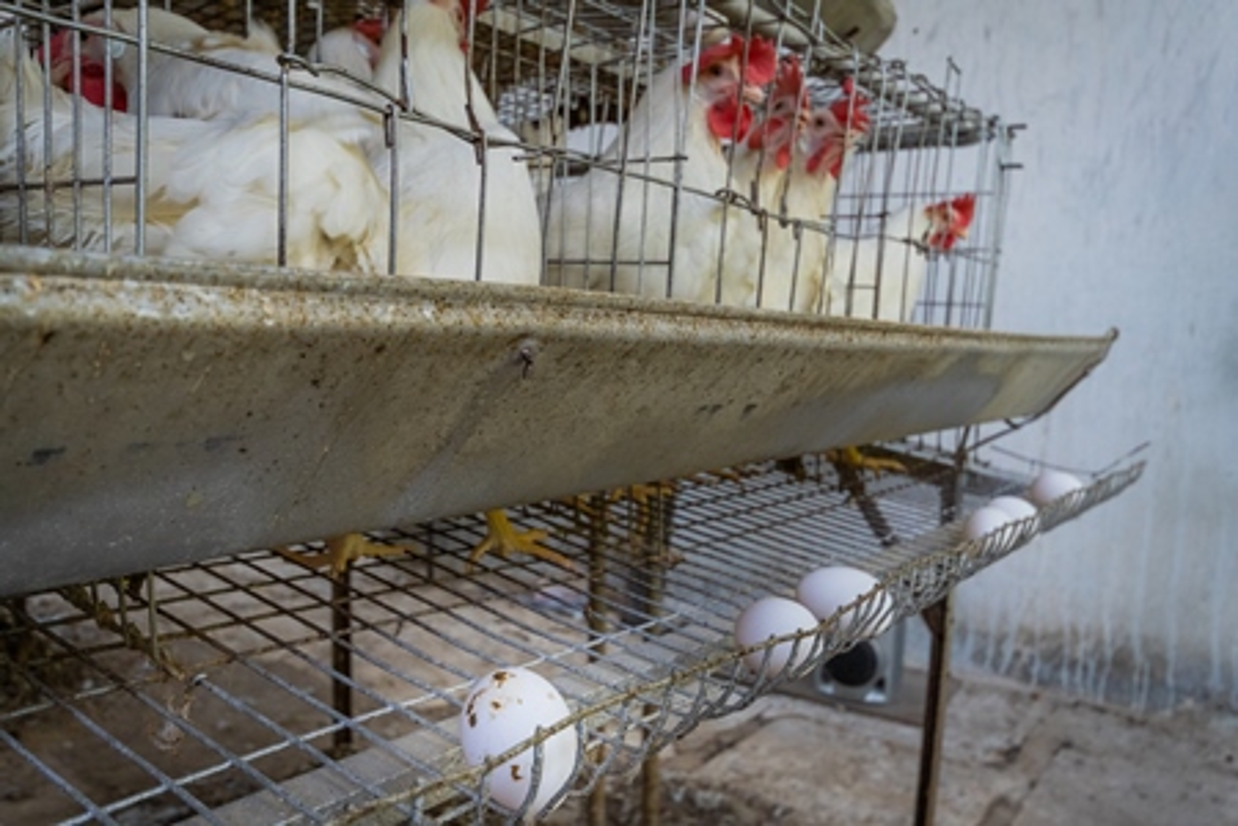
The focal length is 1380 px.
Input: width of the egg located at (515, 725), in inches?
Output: A gripper closing on the egg located at (515, 725) needs an opening of about 1.6 inches.
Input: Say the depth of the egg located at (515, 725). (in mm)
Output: In this image, the depth of the egg located at (515, 725) is roughly 520 millimeters.
